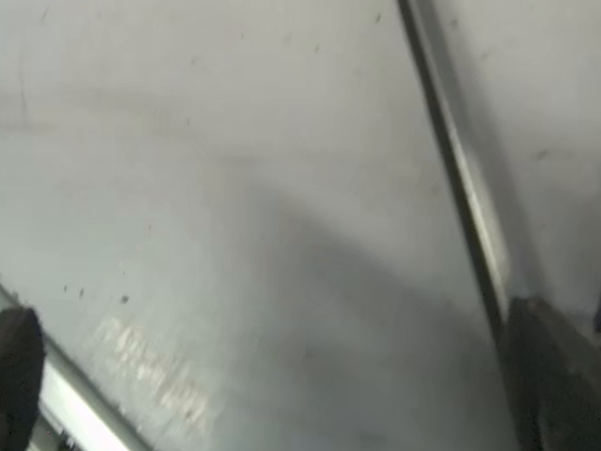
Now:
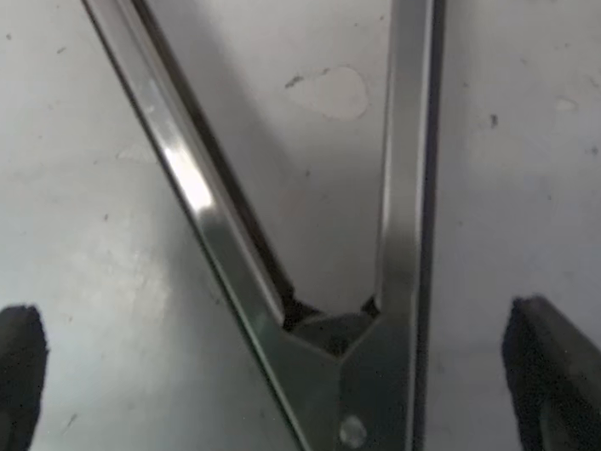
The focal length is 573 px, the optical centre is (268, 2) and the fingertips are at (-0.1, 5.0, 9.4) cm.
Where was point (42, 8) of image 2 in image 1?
[347, 36]
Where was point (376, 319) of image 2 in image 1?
out of view
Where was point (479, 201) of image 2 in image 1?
out of view
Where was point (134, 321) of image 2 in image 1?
[376, 295]
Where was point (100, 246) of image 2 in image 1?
[358, 228]
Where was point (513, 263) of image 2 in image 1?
out of view
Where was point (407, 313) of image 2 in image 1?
out of view
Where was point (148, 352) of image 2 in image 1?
[380, 325]
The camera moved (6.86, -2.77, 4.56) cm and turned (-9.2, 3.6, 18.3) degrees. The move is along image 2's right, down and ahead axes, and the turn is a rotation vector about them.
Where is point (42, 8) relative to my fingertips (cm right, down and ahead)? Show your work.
Match in image 1: (347, 36)
Lens distortion: small
With the camera's turn undone = (347, 36) rotated by (9.2, -3.6, -18.3) degrees = (304, -76)
Shift in x = 304 - 42 = 262 px
Pixels from centre = 304 - 268 = 36 px
Depth = (focal length * move right - pixels from centre * move ahead) / shift = (573 * 6.86 - 36 * 4.56) / 262 = (3930.78 - 164.16) / 262 = 3766.62 / 262 = 14.4 cm
Right of the camera = (x - centre x) * depth / focal length = (42 - 268) * 14.4 / 573 = -5.7 cm
Down from the camera = (y - centre y) * depth / focal length = (8 - 2) * 14.4 / 573 = 0.2 cm
Offset = (right, down, depth) - fingertips = (-5.7, 0.2, 14.4) - (-0.1, 5.0, 9.4) = (-5.6, -4.8, 5.0) cm
Between the fingers? no
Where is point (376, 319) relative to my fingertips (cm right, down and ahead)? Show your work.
Match in image 1: out of view, so can't triangulate
Depth ≈ 10.2 cm
Right of the camera ≈ 1.9 cm
Down from the camera ≈ 5.3 cm
Offset = (right, down, depth) - fingertips = (1.9, 5.3, 10.2) - (-0.1, 5.0, 9.4) = (2.0, 0.3, 0.8) cm
Between the fingers? maybe
